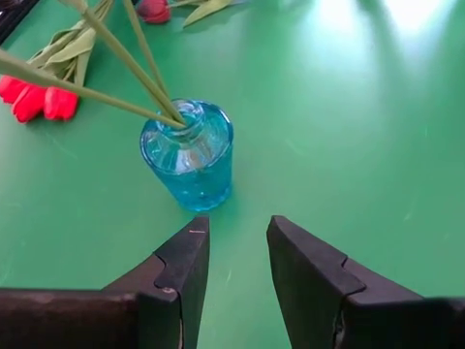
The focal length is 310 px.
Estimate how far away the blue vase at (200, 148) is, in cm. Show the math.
Physical size: about 6.7 cm
Edge pixels: (161, 180), (231, 124)
Size in pixels = sqrt((231 - 161)^2 + (180 - 124)^2) = 90 px
Distance from the camera = focal length * physical size / size in pixels = 310 * 6.7 / 90 = 23.1 cm
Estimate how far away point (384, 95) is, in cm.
32.3
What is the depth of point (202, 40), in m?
0.415
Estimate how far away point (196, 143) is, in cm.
22.4
